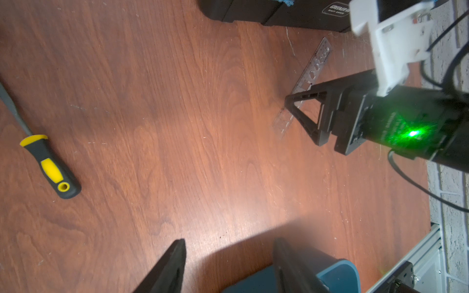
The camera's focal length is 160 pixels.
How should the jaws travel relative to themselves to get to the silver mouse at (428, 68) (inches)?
Silver mouse not visible
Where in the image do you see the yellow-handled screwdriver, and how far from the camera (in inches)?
(50, 165), 6 in
